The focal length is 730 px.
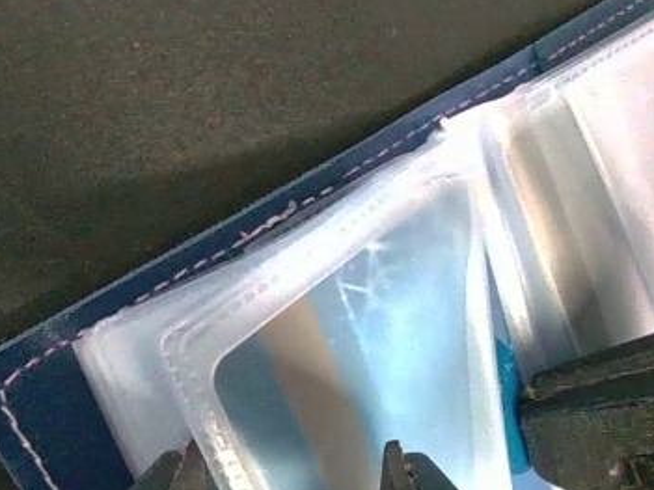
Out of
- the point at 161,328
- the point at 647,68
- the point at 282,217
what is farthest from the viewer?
the point at 647,68

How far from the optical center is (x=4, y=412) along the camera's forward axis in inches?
3.55

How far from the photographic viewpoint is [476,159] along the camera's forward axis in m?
0.117

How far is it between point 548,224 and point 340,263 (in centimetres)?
4.4

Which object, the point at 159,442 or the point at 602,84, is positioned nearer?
the point at 159,442

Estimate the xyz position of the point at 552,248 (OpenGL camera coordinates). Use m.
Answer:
(0.038, -0.001, -0.125)

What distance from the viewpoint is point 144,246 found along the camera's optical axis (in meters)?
0.099

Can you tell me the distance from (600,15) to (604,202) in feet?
0.124

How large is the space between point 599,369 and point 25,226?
0.089 metres

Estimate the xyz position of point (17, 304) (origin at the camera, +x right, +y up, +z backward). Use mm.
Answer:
(-40, -8, -92)

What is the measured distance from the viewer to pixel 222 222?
0.103m

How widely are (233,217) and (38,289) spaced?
28mm

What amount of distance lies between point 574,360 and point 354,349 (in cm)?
4.8

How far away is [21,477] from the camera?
9.2cm

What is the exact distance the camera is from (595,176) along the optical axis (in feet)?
0.406

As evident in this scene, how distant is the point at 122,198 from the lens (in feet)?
0.319

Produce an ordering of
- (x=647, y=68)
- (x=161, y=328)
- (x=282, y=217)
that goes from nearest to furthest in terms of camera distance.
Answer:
(x=161, y=328)
(x=282, y=217)
(x=647, y=68)

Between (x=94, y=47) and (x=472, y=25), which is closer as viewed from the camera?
(x=94, y=47)

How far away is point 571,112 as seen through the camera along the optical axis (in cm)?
12.1

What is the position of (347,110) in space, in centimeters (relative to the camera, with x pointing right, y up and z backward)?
(0.3, 2.1, -11.4)

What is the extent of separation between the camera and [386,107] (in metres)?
0.117

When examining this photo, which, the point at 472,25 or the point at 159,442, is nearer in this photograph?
the point at 159,442

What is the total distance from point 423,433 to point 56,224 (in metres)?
0.059
